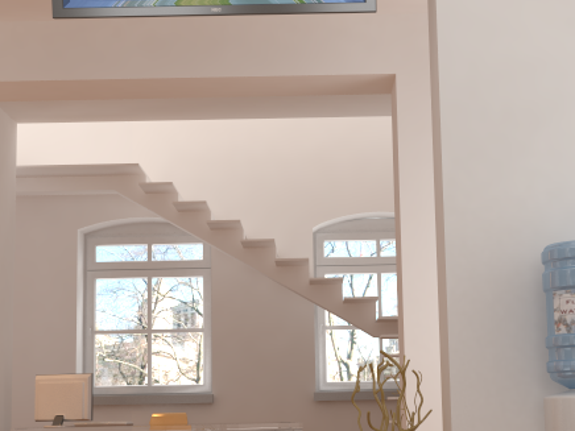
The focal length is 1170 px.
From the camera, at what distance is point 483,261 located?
489cm

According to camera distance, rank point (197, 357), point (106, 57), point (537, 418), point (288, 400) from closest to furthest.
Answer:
1. point (537, 418)
2. point (106, 57)
3. point (288, 400)
4. point (197, 357)

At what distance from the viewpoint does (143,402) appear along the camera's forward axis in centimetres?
1109

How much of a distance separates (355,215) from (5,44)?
15.5 ft

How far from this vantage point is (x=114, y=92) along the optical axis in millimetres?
7927

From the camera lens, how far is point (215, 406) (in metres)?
11.2

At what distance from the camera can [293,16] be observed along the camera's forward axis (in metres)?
7.64

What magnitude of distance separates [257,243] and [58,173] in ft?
6.39

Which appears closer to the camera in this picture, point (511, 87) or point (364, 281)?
point (511, 87)

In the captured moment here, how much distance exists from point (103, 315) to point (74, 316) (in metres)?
2.12

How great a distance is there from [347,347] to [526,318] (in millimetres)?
8521

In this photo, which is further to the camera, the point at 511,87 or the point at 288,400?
the point at 288,400

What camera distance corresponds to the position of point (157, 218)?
11500 mm

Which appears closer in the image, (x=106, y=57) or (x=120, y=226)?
(x=106, y=57)

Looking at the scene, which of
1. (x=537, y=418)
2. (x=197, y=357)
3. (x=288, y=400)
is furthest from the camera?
(x=197, y=357)

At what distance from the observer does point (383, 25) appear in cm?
761

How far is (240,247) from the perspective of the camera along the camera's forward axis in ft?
35.2

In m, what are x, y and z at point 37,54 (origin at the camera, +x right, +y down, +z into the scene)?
(-1.62, -1.04, 7.64)

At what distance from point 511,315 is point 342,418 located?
6.45m

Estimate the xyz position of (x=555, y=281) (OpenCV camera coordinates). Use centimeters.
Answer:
(104, 26, 452)

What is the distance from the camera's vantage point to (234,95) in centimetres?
804

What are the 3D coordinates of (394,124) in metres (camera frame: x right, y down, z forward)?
(0.71, -0.60, 7.73)

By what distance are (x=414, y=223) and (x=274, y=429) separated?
256 centimetres
